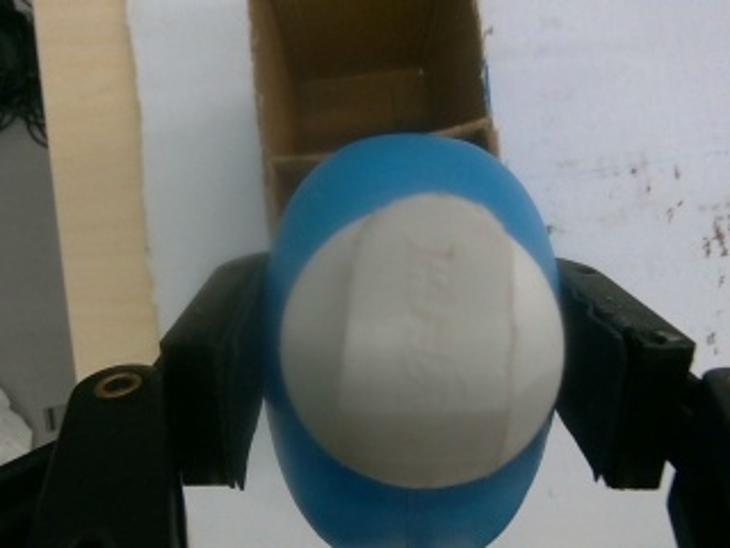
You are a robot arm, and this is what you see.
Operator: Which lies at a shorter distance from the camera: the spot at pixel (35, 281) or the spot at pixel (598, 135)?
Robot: spot at pixel (598, 135)
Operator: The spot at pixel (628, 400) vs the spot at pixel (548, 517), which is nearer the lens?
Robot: spot at pixel (628, 400)
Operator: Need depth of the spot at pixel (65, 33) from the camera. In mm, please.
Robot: 395
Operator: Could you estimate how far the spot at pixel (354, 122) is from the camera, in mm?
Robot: 371
